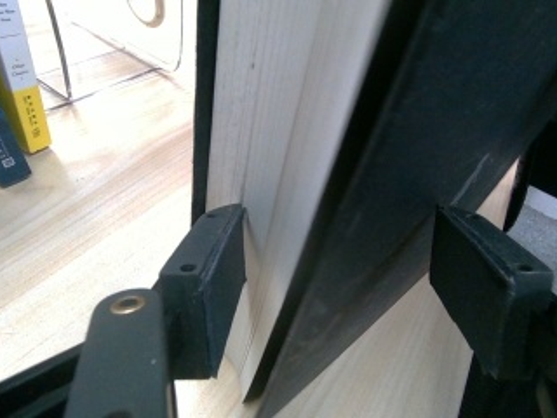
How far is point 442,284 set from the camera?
92 mm

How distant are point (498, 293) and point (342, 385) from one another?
0.396 ft

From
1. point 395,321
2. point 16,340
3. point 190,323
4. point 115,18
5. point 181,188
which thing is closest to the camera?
point 190,323

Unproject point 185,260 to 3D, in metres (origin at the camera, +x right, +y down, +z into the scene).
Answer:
(-0.018, 0.010, 0.075)

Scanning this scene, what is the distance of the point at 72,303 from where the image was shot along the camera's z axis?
177mm

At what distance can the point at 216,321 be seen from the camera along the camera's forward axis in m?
0.076

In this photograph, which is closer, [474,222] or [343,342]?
[474,222]

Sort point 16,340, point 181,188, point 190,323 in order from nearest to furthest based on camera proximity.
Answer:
point 190,323 < point 16,340 < point 181,188

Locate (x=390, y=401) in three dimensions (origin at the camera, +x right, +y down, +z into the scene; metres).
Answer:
(0.051, 0.087, 0.168)

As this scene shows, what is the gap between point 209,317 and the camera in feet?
0.235

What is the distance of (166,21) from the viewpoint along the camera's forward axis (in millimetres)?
286

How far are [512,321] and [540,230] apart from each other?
5.226ft

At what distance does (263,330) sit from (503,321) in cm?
7.5

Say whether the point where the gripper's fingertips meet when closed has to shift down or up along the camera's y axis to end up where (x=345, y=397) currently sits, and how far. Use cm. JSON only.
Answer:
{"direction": "down", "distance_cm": 7.6}

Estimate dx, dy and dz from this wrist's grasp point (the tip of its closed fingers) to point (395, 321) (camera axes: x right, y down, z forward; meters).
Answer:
(0.046, 0.052, 0.085)

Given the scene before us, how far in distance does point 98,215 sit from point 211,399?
11.7cm

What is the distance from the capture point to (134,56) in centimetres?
33.1

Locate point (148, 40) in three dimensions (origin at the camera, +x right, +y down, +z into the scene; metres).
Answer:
(-0.118, -0.154, 0.352)

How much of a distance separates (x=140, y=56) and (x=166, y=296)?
1.040ft

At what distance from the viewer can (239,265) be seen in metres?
0.095

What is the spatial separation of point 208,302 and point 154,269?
135 mm

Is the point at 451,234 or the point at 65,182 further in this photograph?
the point at 65,182

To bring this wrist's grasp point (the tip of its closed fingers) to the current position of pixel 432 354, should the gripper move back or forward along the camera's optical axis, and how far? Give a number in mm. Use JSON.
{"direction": "forward", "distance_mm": 75}

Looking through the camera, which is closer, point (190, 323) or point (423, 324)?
point (190, 323)

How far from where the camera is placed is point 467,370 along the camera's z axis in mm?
185

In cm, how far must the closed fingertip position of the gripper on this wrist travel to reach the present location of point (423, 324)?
11.9

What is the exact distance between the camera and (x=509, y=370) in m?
0.068
